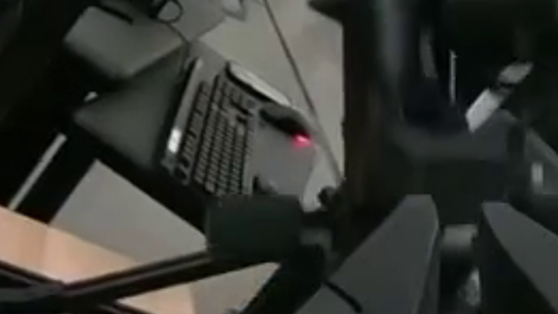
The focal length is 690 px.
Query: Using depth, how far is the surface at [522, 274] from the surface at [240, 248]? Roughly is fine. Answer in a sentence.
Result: From the surface at [522, 274] to the surface at [240, 248] it is 10 in.
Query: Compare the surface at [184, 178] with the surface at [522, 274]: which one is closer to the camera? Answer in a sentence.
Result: Looking at the surface at [184, 178] and the surface at [522, 274], what sits nearer the lens is the surface at [522, 274].
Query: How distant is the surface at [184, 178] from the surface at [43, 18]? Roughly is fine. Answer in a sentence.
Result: The distance of the surface at [43, 18] from the surface at [184, 178] is about 18 in.
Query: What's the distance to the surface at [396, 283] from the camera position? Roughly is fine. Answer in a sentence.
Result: Relative to the camera, the surface at [396, 283] sits at a depth of 3 in.
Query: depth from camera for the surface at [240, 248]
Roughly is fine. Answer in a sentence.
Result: The scene depth at the surface at [240, 248] is 13 in.
